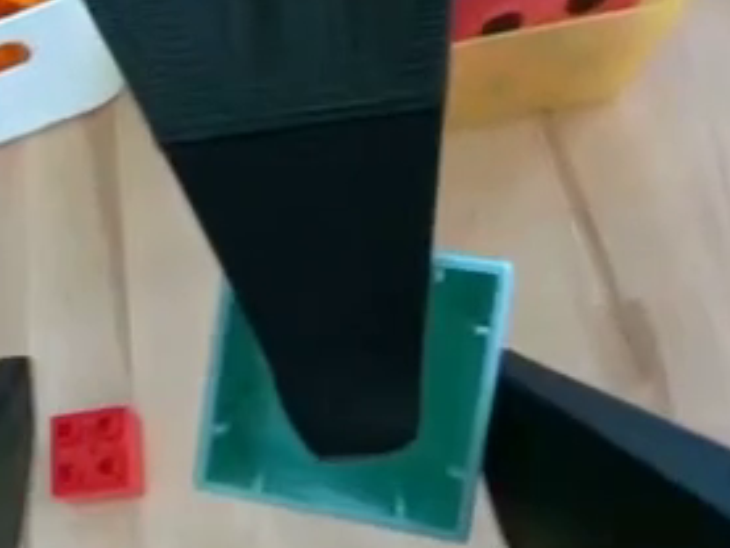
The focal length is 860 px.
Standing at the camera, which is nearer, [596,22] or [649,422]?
[649,422]

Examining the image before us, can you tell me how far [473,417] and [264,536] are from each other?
0.23 m

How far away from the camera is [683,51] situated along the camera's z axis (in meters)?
0.39

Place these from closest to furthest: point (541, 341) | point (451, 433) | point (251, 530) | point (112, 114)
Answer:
point (451, 433) → point (251, 530) → point (541, 341) → point (112, 114)

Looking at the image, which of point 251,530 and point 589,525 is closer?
point 589,525

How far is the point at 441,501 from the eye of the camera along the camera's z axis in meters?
0.10

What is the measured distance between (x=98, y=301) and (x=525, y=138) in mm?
192

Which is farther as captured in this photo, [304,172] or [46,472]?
[46,472]

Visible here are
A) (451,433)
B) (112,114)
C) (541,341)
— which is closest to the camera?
(451,433)

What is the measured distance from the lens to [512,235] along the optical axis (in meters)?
0.36

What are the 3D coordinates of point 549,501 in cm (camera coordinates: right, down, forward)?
(1.8, 2.3, 9.4)

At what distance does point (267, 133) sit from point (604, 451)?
42 millimetres

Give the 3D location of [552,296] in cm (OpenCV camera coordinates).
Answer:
(6.9, 0.8, 34.9)

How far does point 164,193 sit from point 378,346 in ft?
0.99

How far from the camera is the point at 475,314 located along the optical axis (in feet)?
0.35

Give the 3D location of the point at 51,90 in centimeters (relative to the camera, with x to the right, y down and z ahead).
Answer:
(-14.1, -8.3, 36.8)

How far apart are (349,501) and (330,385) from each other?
20mm

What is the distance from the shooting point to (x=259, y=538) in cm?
31.6

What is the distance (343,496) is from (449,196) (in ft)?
0.89

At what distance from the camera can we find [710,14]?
0.40 m

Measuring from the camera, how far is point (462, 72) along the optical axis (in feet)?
1.11

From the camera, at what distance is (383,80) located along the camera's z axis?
0.267 feet

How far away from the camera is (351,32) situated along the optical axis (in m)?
0.08
